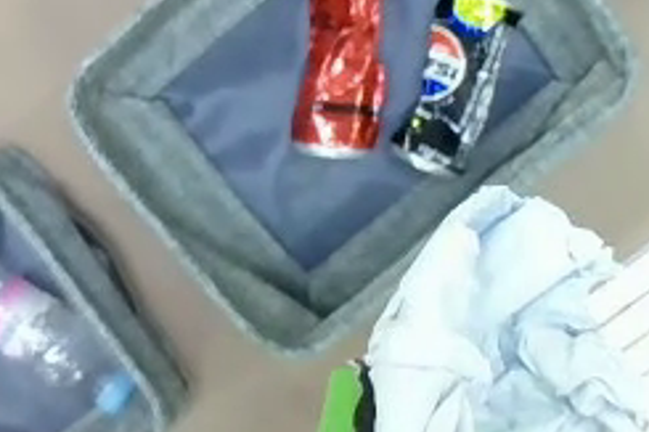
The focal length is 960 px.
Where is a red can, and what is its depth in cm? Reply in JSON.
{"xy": [340, 104], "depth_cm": 57.4}
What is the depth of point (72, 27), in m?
0.625
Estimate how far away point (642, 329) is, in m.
0.782
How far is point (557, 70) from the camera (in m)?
0.603
